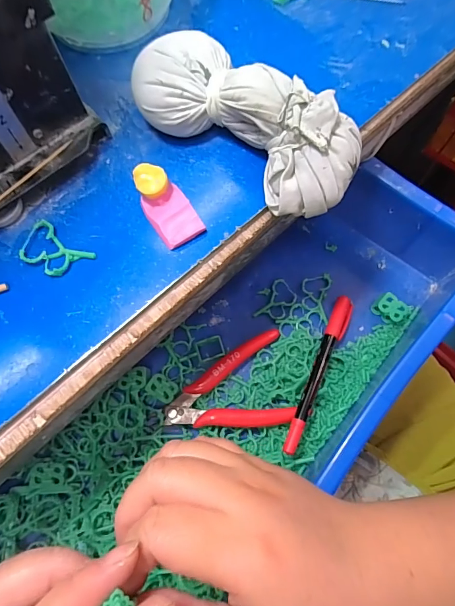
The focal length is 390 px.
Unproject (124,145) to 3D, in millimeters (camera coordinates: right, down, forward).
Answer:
(-65, -99, 242)

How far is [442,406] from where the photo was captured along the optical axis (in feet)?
1.138

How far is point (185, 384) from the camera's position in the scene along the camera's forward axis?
324 mm

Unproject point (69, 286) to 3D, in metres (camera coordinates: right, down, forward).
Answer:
(-0.087, -0.009, 0.212)

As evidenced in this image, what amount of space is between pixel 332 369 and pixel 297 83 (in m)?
0.219

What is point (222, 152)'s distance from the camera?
0.780 ft

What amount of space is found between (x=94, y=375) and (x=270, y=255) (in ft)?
0.686

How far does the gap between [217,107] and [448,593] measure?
257 mm

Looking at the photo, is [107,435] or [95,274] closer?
[95,274]

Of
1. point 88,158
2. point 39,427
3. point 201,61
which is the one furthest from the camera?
point 88,158

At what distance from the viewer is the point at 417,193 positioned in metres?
0.290

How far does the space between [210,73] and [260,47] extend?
2.88 inches

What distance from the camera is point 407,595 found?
15.5cm

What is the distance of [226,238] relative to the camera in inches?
8.62

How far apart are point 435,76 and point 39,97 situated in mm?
253

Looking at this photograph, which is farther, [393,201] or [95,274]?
[393,201]

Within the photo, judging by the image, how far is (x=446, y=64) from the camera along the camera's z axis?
0.265 meters

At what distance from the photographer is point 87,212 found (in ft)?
0.747

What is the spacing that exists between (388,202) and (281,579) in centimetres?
27.3

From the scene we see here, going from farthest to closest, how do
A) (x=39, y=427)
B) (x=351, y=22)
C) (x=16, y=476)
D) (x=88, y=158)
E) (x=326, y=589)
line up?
(x=16, y=476)
(x=351, y=22)
(x=88, y=158)
(x=39, y=427)
(x=326, y=589)

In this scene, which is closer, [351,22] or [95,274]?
[95,274]

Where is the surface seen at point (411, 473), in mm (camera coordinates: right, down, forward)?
(152, 141, 318)

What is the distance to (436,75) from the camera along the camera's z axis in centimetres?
26.3
